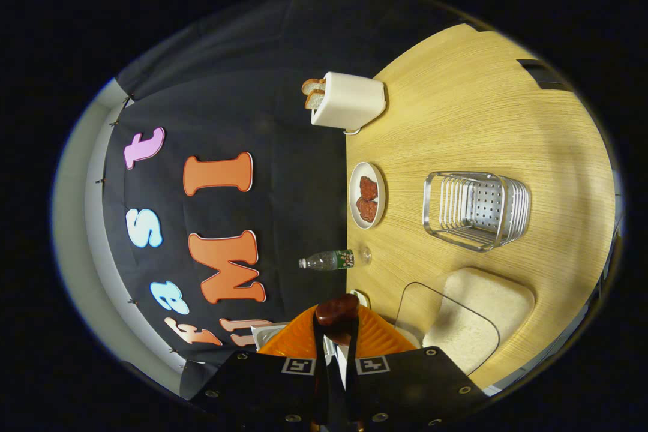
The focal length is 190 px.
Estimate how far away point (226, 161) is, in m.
0.604
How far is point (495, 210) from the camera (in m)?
0.186
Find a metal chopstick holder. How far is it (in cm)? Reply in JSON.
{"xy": [476, 210], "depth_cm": 21.8}
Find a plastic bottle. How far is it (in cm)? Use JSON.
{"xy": [329, 261], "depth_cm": 53.4}
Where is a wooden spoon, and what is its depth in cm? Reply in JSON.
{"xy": [337, 308], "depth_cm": 11.3}
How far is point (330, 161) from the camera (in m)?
0.705
